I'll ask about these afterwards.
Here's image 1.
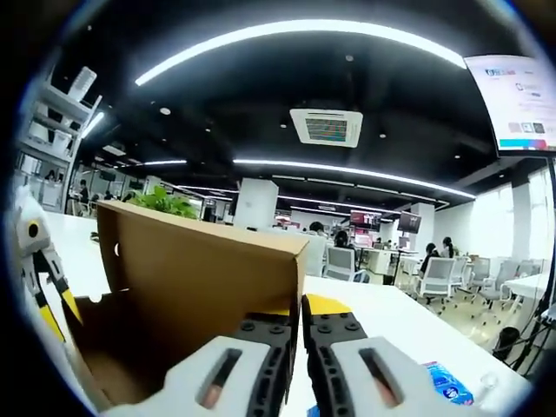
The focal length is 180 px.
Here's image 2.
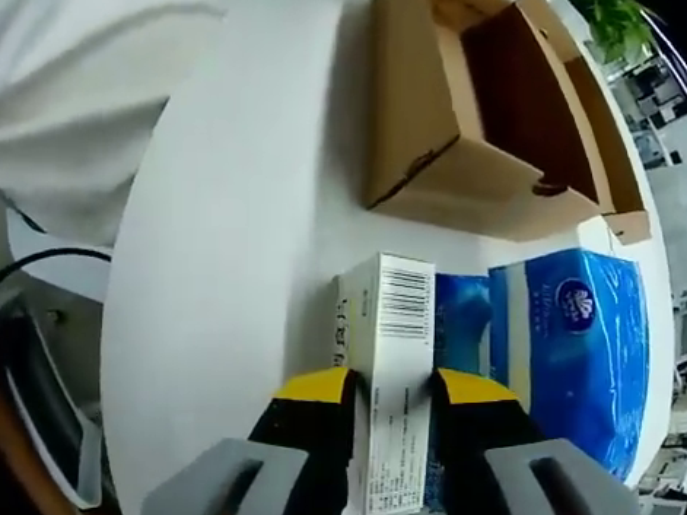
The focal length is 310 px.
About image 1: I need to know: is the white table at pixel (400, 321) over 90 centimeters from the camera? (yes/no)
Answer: No
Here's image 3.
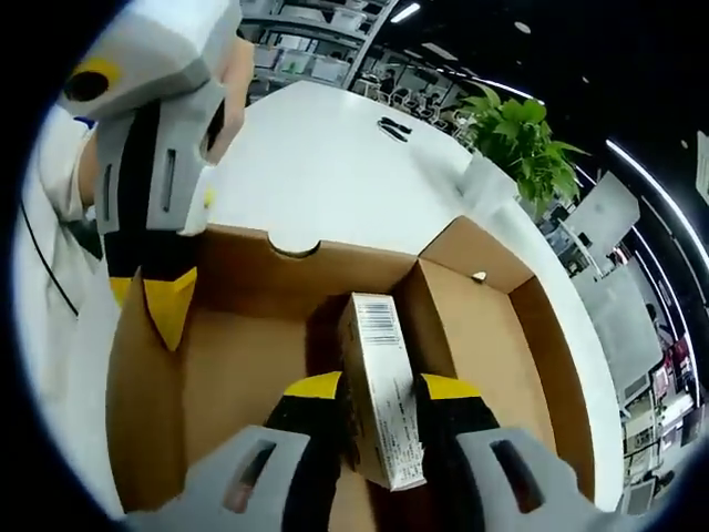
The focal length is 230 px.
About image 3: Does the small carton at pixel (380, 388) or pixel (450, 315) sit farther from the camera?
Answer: That would be pixel (450, 315).
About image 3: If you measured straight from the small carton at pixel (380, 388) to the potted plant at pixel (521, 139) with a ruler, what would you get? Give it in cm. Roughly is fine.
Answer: Around 56 centimeters.
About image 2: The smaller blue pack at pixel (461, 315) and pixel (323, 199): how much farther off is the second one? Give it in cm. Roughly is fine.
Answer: 5 centimeters farther.
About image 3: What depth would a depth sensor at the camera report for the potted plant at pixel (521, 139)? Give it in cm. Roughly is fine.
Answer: Around 39 centimeters.
